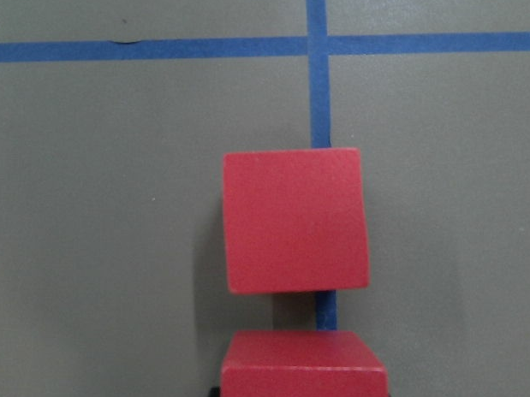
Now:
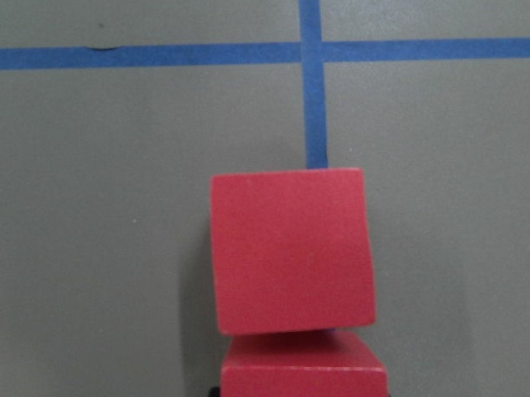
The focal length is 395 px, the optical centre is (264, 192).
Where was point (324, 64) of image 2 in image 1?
[329, 57]
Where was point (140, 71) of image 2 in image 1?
[160, 63]
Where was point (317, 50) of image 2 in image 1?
[322, 44]
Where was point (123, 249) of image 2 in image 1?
[143, 225]
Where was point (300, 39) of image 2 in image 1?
[306, 34]
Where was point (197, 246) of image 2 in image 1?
[210, 223]
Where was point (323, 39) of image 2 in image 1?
[328, 34]
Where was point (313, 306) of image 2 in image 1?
[313, 270]
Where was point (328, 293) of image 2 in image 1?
[326, 259]
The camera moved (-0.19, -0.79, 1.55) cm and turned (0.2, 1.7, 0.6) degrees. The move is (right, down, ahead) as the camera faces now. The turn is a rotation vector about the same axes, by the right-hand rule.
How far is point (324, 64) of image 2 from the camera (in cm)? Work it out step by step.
Same point in image 1: (329, 57)
Lens distortion: small
With the camera's turn undone = (329, 57) rotated by (-0.2, -1.7, -0.6) degrees = (316, 59)
Parallax in x = 316 - 324 = -8 px, too small to triangulate
Depth ~ 18.3 cm
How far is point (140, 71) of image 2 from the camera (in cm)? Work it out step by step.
Same point in image 1: (160, 63)
Lens distortion: small
With the camera's turn undone = (160, 63) rotated by (-0.2, -1.7, -0.6) degrees = (146, 65)
Parallax in x = 146 - 140 = 6 px, too small to triangulate
Depth ~ 18.1 cm
